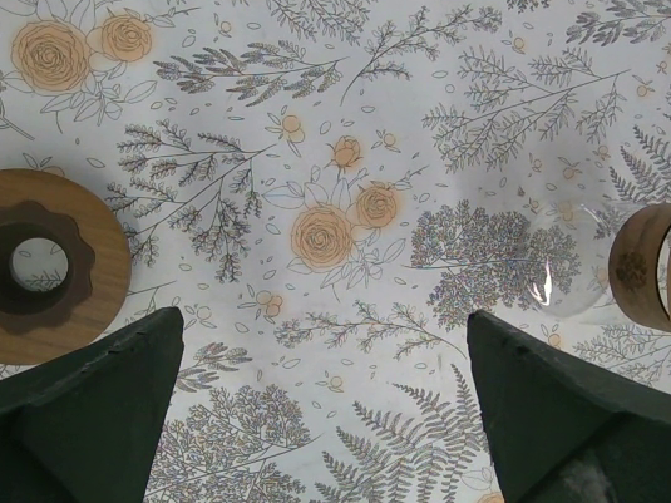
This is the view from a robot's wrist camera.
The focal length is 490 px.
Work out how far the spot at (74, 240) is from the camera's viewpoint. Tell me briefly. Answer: About 24.7 cm from the camera.
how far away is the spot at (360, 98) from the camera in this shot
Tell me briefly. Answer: Its depth is about 31.0 cm.
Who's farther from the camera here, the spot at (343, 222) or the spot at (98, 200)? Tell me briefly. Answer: The spot at (343, 222), I'd say.
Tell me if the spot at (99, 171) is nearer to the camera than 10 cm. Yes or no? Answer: No.
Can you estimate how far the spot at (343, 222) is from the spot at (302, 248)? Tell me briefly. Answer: I'd say 3.1 cm.
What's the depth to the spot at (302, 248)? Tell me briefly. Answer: It's about 30.4 cm away.
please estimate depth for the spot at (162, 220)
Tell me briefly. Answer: Looks like 28.3 cm.
